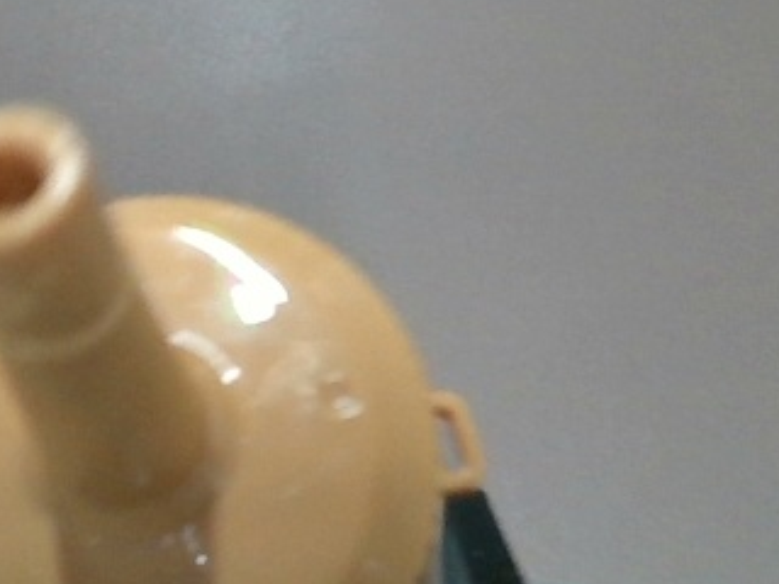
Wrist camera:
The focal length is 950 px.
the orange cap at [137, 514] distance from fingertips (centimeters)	7.4
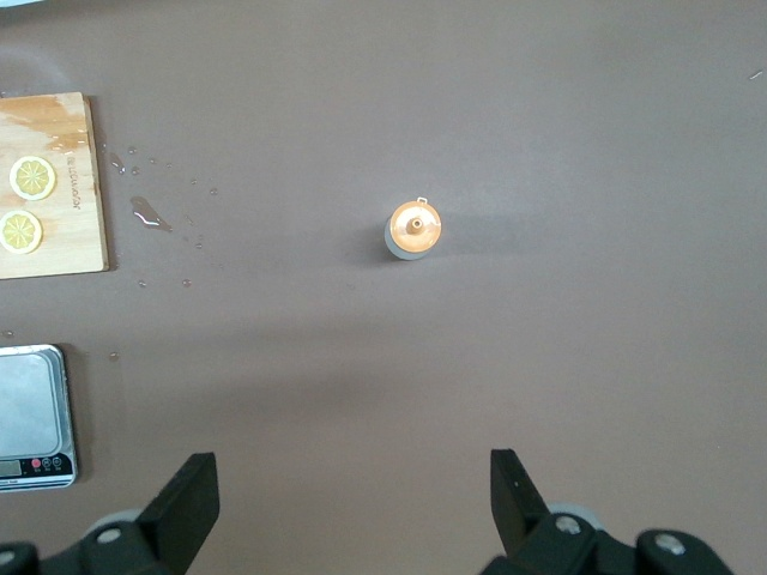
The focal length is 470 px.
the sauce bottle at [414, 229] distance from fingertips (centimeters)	33.1
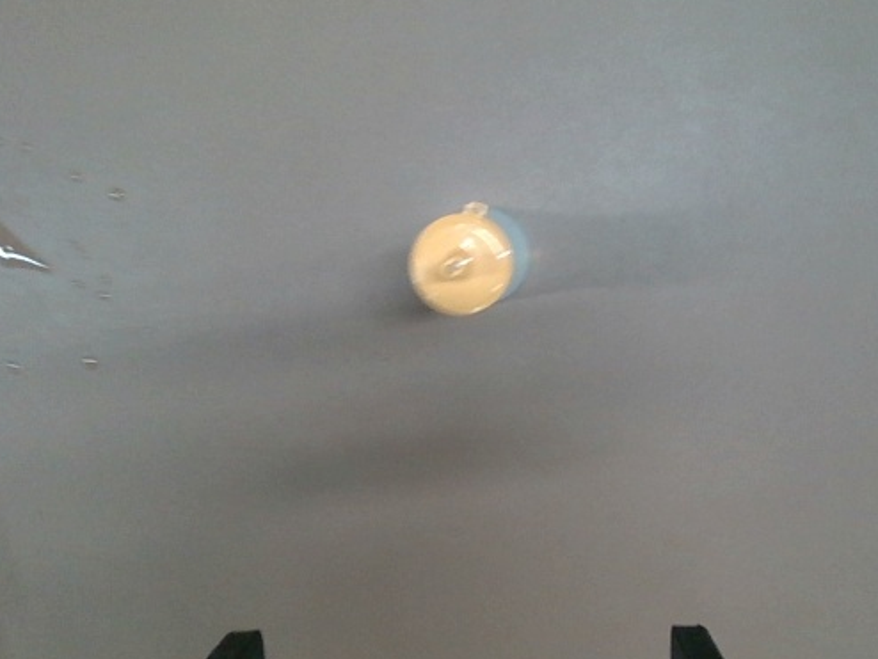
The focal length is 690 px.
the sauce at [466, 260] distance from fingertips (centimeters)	22.9
